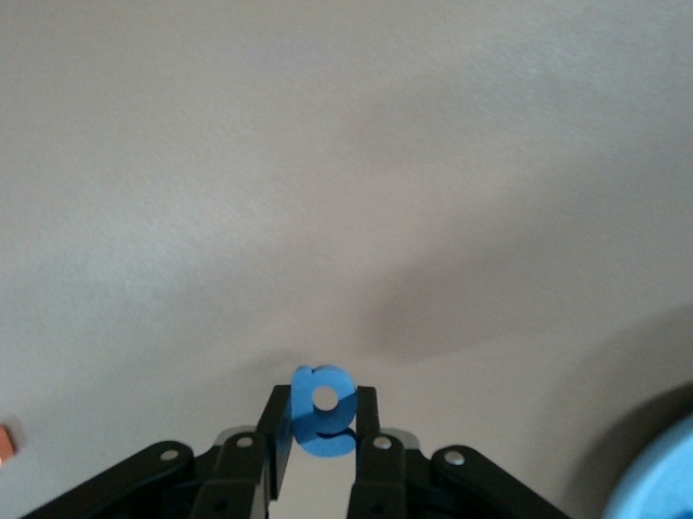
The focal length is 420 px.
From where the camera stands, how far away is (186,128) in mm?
191

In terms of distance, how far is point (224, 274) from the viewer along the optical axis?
0.204 m

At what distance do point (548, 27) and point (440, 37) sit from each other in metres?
0.046

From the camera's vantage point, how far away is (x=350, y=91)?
0.185m

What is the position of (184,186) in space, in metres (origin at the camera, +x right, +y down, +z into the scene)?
(-0.078, -0.036, 0.197)

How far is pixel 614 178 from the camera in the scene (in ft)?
0.612

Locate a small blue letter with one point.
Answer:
(322, 409)

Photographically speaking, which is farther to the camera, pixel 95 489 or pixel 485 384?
pixel 485 384

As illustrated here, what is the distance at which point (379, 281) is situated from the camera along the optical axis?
20.1 centimetres

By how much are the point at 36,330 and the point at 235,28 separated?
0.592ft

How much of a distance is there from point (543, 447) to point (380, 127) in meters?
0.180

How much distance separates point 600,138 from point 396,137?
9.0cm

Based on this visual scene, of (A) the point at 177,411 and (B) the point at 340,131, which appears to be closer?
(B) the point at 340,131

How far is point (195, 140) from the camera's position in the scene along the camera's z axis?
19.2cm

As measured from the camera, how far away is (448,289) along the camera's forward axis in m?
0.200

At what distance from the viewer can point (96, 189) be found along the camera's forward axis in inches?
7.83

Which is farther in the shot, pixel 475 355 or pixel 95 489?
pixel 475 355

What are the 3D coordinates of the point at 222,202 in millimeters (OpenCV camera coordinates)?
(-60, -29, 197)
